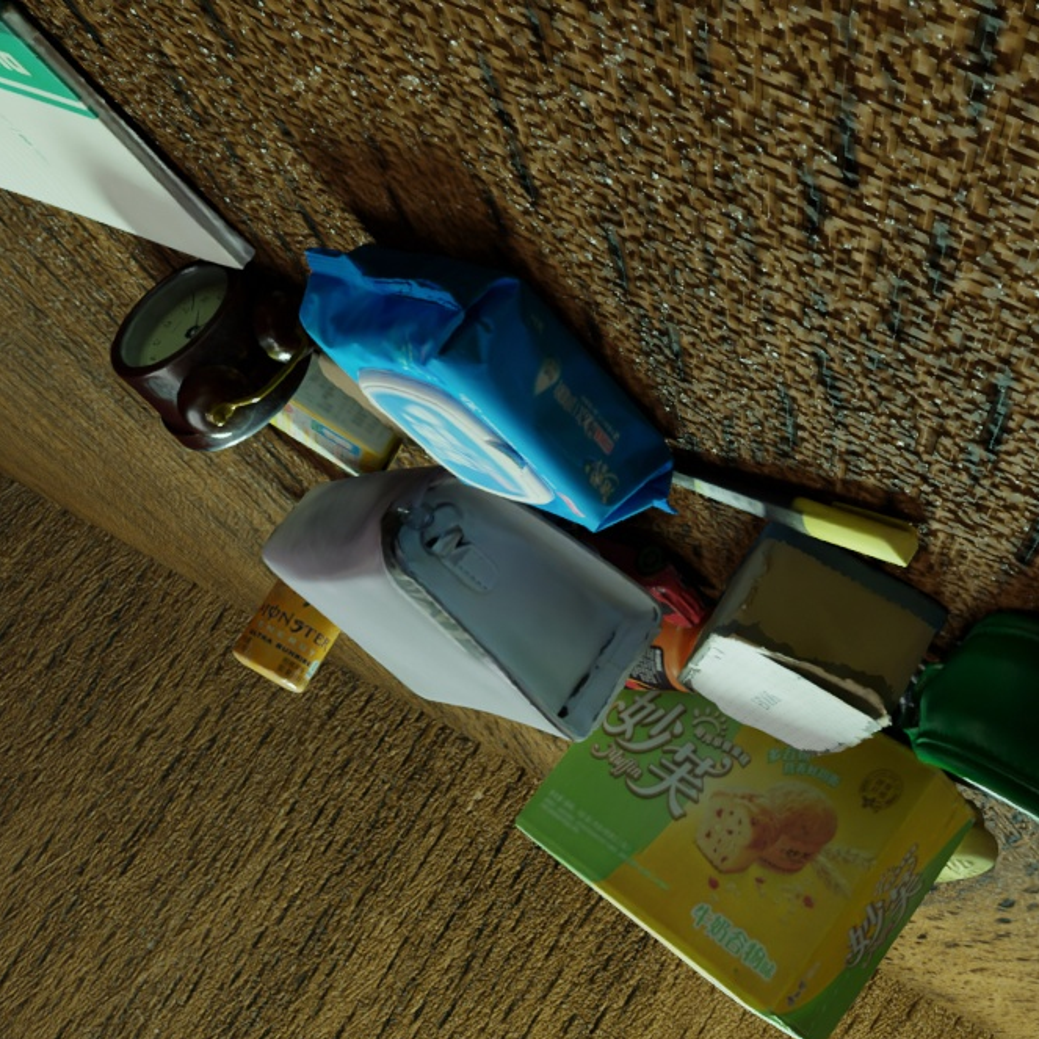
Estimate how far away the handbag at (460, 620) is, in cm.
74.1
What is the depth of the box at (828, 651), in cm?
64.6
